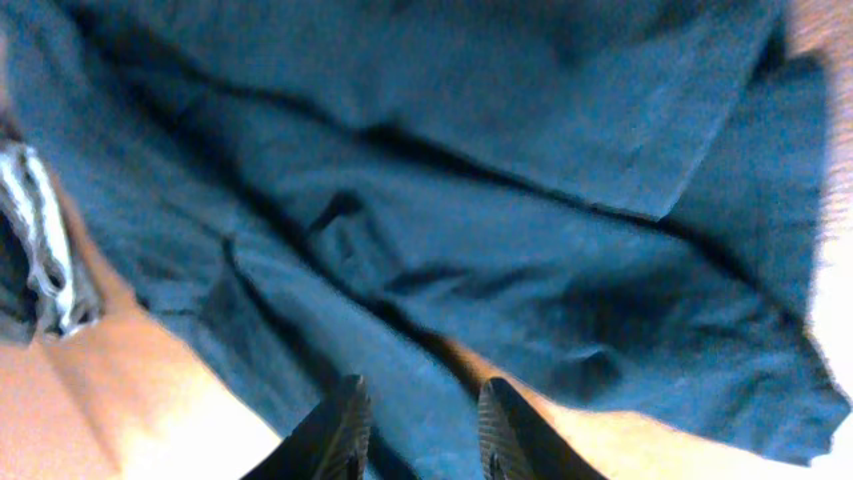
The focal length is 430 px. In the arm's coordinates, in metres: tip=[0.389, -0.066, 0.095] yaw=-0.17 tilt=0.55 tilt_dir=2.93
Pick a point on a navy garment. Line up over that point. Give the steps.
Navy garment: pixel (511, 175)
Going straight down, the gripper lands at: (556, 239)
Offset right in the image ≈ -0.020 m
Offset up in the image ≈ 0.024 m
Image right, in the arm's axes = (cos(yaw), sin(yaw)) = (cos(-0.17), sin(-0.17)) = (0.986, -0.169)
Image up, in the arm's axes = (-sin(yaw), cos(yaw)) = (0.169, 0.986)
Move = offset right × image right + offset up × image up = -0.020 × (0.986, -0.169) + 0.024 × (0.169, 0.986) = (-0.016, 0.027) m
Goal = tip + move = (0.389, -0.066) + (-0.016, 0.027) = (0.373, -0.039) m
Distance to move = √((-0.016)² + 0.027²) = 0.031 m
Lined up before the move (within 0.02 m)? 0.031 ≥ 0.02, so no
